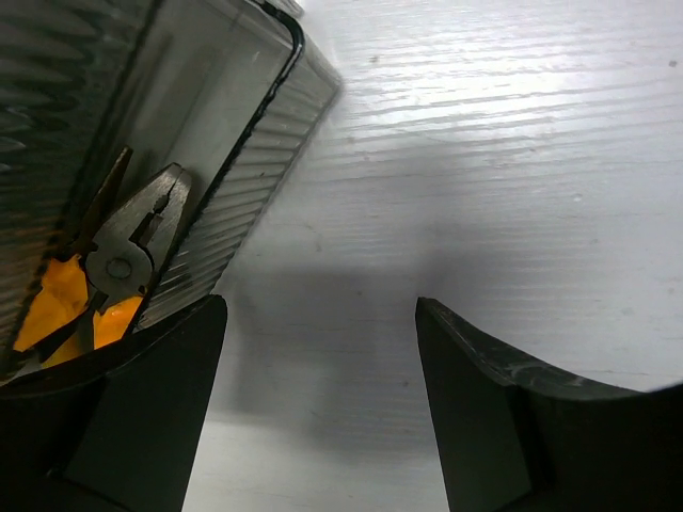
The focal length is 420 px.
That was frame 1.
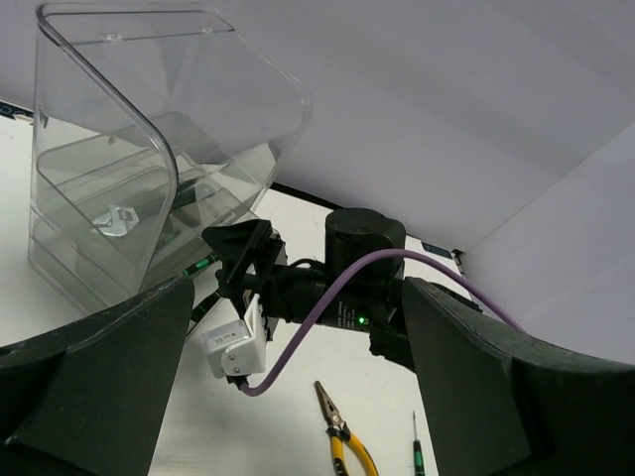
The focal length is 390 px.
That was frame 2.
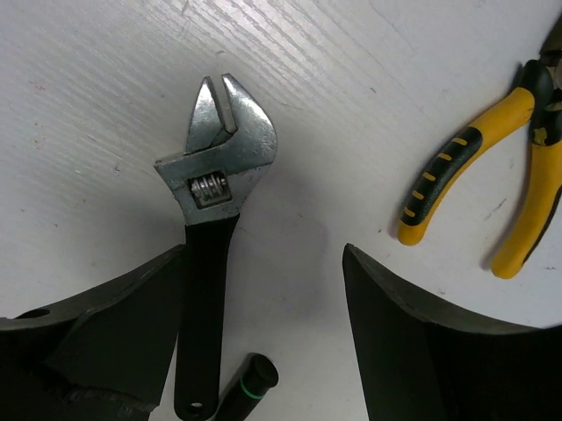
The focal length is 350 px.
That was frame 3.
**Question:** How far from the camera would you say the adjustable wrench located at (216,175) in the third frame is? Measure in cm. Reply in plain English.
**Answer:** I'd estimate 14.3 cm.

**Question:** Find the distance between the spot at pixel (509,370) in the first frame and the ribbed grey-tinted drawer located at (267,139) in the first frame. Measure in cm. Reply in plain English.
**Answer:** My estimate is 8.5 cm.

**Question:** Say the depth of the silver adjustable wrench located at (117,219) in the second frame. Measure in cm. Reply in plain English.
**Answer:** The camera is 36.5 cm from the silver adjustable wrench located at (117,219) in the second frame.

